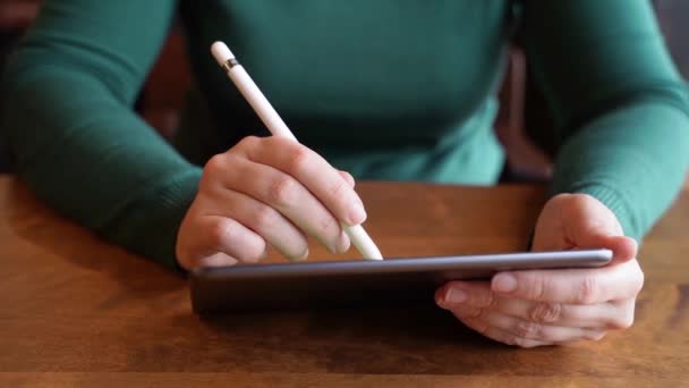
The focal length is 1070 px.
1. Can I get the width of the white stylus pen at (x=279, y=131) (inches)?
0.3 in
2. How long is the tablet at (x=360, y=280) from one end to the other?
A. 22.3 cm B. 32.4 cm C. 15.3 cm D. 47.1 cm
A.
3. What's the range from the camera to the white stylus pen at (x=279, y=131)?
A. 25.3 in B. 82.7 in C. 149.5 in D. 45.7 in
A.
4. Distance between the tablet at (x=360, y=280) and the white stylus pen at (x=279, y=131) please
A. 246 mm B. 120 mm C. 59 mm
B.
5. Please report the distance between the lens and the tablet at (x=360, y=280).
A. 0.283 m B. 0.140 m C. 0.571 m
C.
